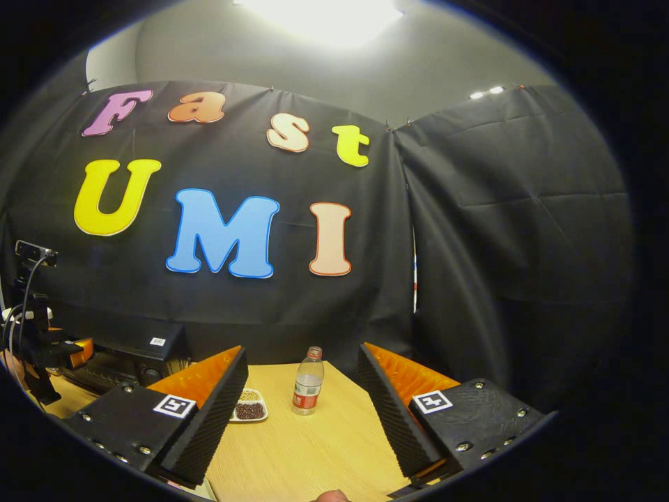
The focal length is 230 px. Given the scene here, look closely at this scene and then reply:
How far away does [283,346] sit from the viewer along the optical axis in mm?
643

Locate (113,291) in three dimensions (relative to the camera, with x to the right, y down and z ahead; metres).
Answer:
(-0.621, 0.129, 0.388)

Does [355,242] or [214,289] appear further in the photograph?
[355,242]

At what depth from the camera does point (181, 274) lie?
1.647 feet

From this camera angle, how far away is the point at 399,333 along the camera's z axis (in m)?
0.84

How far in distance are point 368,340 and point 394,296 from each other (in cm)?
21.5

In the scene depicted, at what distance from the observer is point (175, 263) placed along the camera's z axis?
0.49 m

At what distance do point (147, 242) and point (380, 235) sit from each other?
79.4cm

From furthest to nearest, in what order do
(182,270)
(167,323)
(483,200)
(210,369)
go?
(483,200) > (182,270) > (167,323) > (210,369)

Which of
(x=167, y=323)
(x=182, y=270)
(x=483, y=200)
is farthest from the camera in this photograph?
(x=483, y=200)

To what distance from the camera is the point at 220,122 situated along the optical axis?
0.57 metres

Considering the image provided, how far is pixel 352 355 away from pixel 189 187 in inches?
33.68

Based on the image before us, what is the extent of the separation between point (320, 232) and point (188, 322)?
51.8 centimetres

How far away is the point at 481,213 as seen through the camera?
67.4 centimetres

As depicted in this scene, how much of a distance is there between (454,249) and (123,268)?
42.92 inches

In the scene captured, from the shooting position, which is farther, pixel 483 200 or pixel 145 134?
pixel 483 200

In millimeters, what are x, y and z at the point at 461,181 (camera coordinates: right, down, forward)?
(516, -307, 744)

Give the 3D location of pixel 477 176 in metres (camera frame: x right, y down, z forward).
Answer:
(0.568, -0.322, 0.693)

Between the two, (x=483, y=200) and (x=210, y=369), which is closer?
(x=210, y=369)

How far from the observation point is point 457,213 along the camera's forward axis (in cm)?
75.3

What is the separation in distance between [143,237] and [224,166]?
1.105 ft

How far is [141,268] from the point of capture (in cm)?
44.0

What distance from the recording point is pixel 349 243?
2.537 feet
